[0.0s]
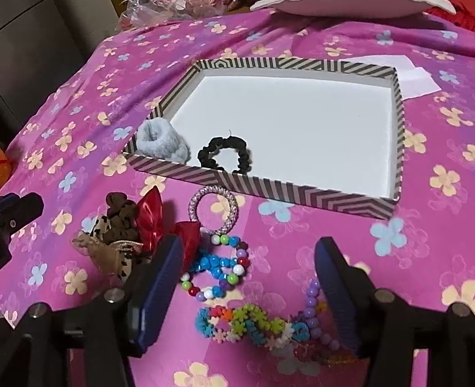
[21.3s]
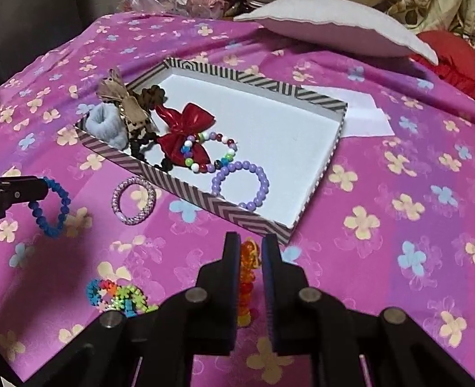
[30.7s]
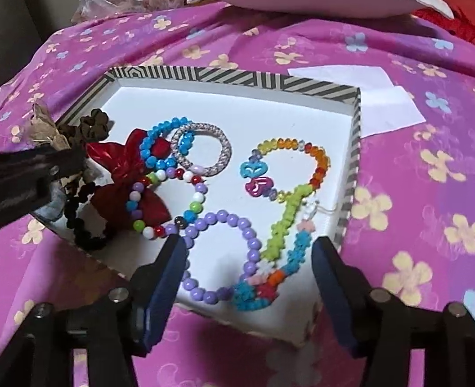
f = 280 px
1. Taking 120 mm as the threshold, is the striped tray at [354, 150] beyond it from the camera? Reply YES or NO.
YES
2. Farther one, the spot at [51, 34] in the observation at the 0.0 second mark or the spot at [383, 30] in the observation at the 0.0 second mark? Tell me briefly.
The spot at [51, 34] in the observation at the 0.0 second mark is further away.
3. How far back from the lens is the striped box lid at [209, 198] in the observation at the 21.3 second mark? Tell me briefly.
I'd estimate 267 mm.
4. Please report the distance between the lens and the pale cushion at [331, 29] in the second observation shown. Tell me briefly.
The depth is 453 mm.
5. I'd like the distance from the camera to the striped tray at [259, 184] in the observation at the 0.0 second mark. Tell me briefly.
It's about 268 mm away.
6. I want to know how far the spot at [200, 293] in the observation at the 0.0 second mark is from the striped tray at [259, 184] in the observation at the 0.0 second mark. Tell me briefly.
I get 118 mm.
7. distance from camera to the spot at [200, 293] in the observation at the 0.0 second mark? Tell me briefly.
Looks like 240 mm.
